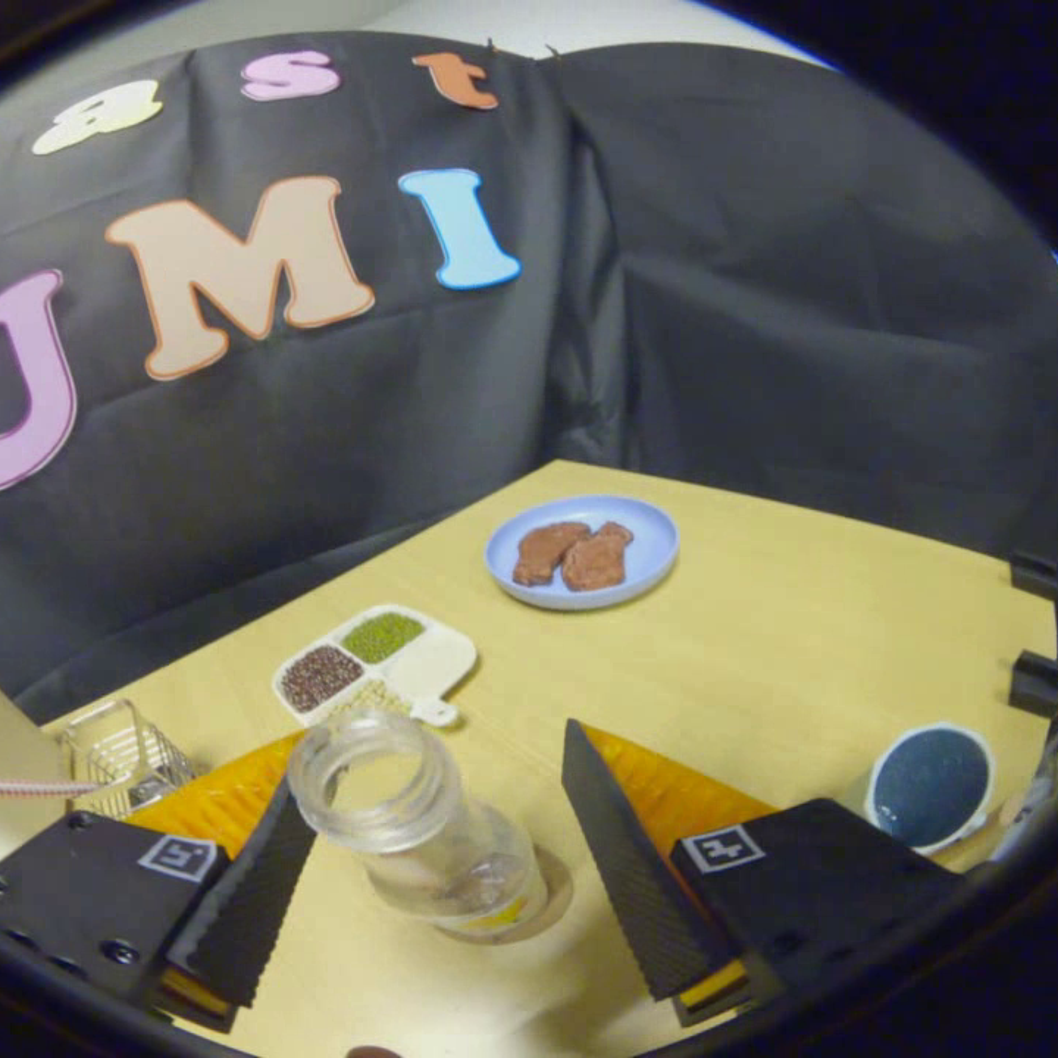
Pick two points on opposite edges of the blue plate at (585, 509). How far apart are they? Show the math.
True size ≈ 19.6 cm
Opposite edges: (485, 552), (676, 552)
Size in the image = 676 − 485 = 191 px
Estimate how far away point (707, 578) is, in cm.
41.3
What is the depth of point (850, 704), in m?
0.233
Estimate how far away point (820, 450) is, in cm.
72.8
